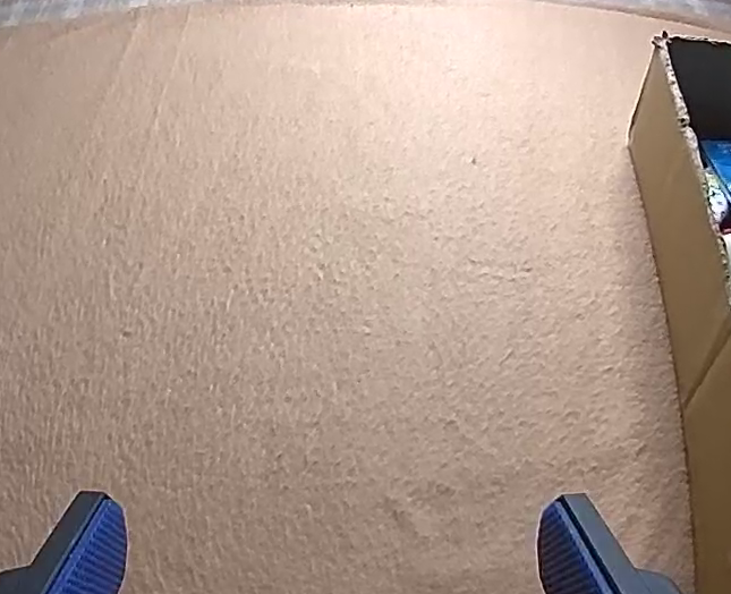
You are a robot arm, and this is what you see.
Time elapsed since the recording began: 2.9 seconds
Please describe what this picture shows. The picture shows a mostly bare tan fabric surface with an open cardboard box holding some items on the right and two gripper fingers with blue ridged pads at the bottom.
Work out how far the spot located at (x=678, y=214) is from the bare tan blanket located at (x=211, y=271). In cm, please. 19.2 cm.
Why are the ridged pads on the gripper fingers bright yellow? The ridged pads on the gripper fingers are blue, not yellow.
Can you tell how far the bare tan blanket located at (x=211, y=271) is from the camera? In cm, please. 28.9 cm.
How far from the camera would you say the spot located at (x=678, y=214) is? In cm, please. 25.7 cm.
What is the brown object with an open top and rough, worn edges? It is an open cardboard box.
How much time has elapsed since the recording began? The elapsed time since the recording began is 2.9 seconds.
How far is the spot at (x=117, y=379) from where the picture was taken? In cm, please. 26.0 cm.
